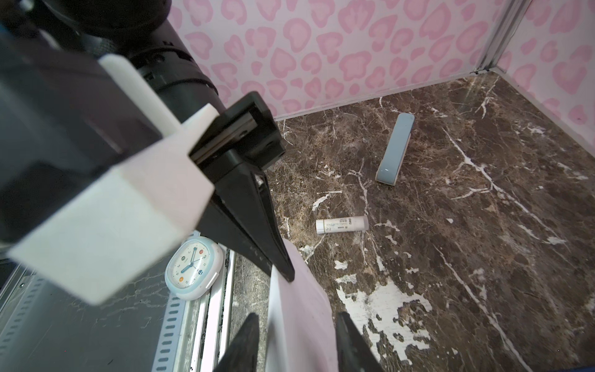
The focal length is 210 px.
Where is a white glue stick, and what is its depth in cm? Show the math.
Pixel: (345, 223)
Edges: (316, 226), (368, 222)
Size in pixels = √((368 − 316)² + (226 − 222)²) = 52 px
Real size ≈ 9.6 cm
Distance = focal length × real size / size in pixels = 210 × 9.6 / 52 = 38.8 cm
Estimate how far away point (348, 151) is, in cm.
51.0
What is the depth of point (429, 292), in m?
0.328
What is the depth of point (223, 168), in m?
0.114
